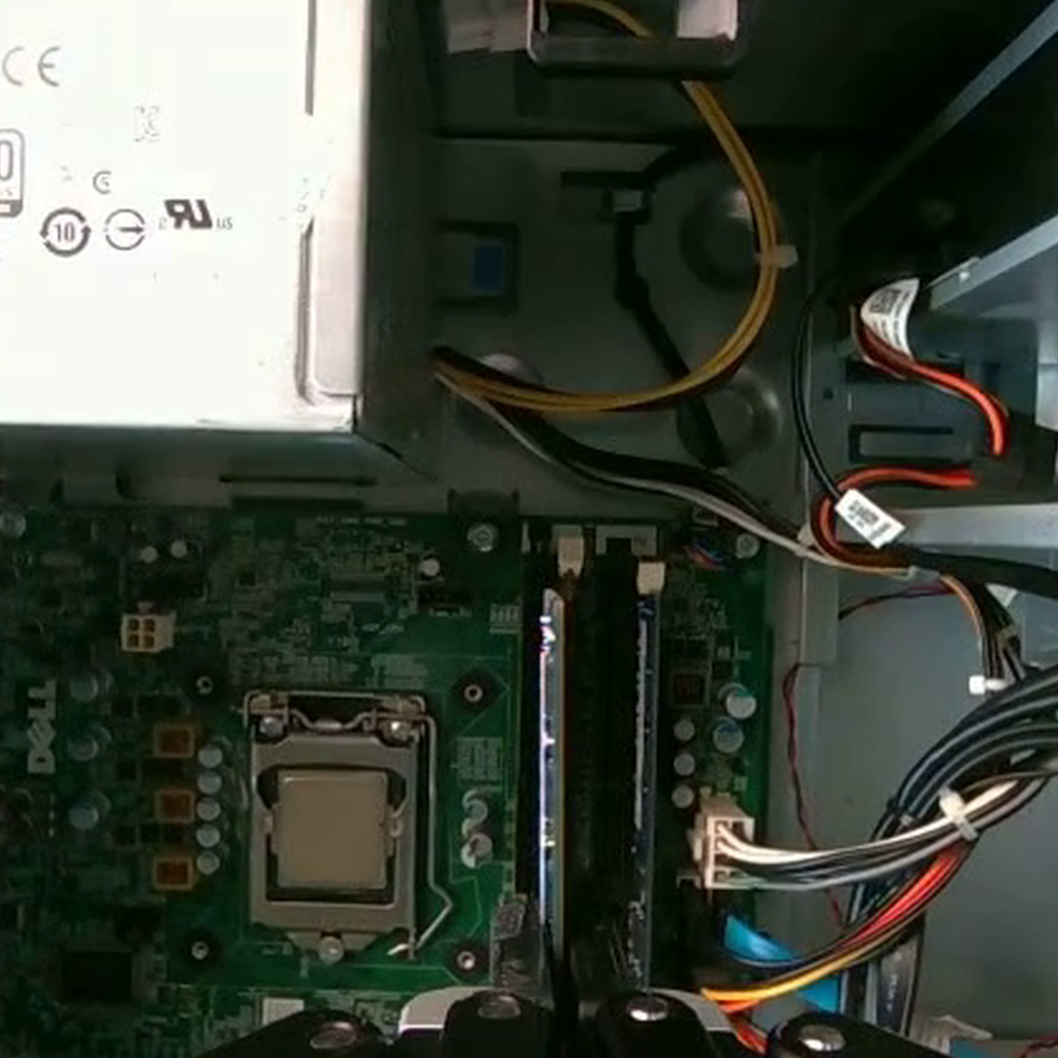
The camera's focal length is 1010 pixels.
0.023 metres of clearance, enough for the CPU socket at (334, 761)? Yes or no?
No.
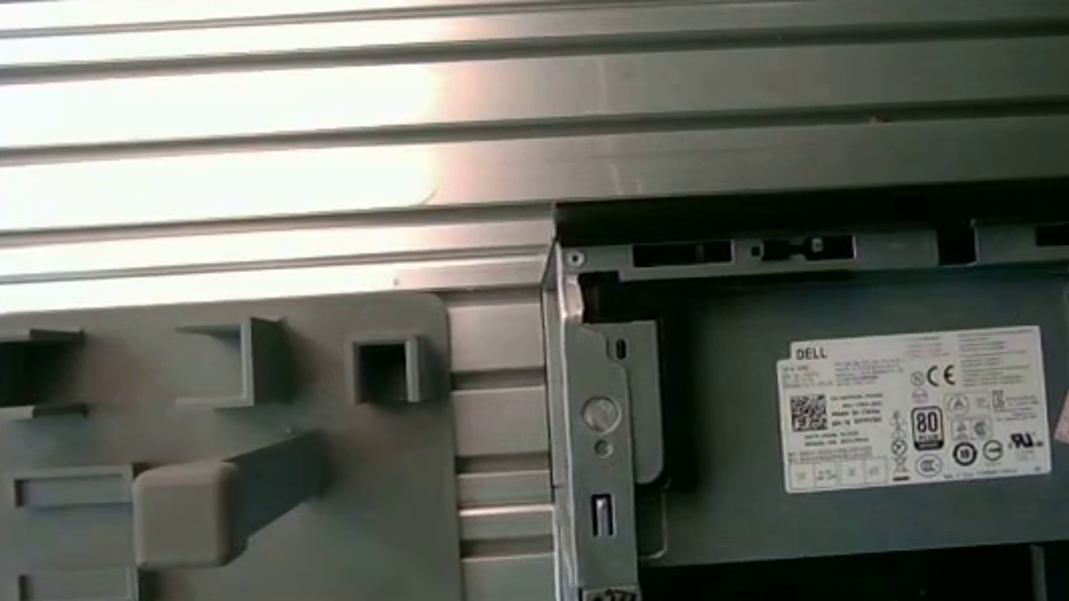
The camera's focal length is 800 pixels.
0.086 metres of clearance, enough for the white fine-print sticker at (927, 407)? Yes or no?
Yes.
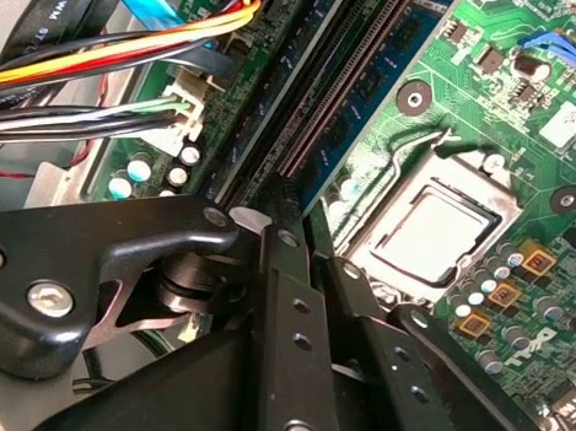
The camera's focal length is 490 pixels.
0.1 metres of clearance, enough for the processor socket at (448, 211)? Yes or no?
Yes.
